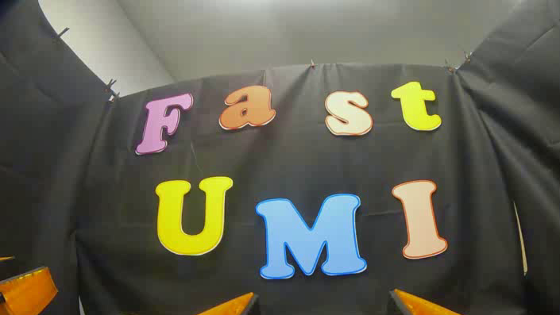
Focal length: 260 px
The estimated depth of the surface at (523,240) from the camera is 54.5 cm.
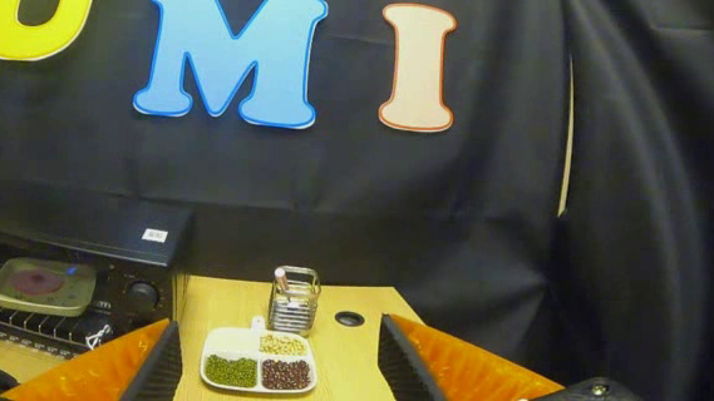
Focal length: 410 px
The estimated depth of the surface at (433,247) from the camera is 87.0 cm.
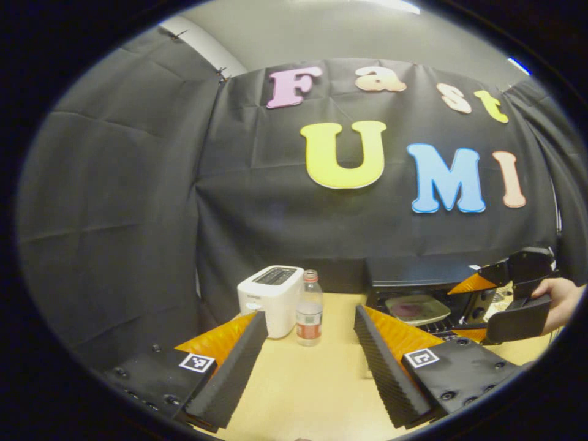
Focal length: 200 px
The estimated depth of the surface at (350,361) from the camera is 33.1 cm.
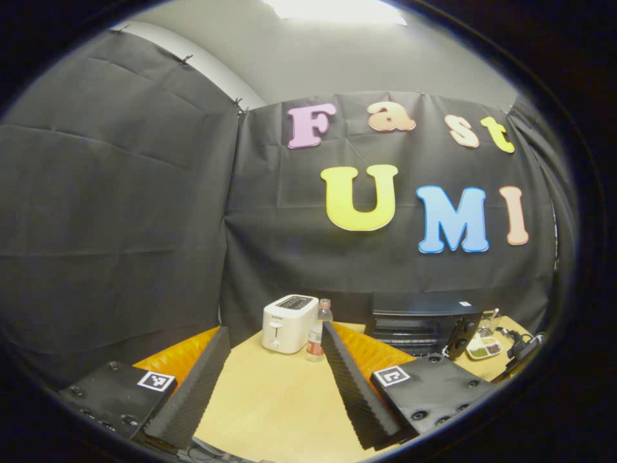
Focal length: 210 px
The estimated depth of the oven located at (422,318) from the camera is 44.9 cm.
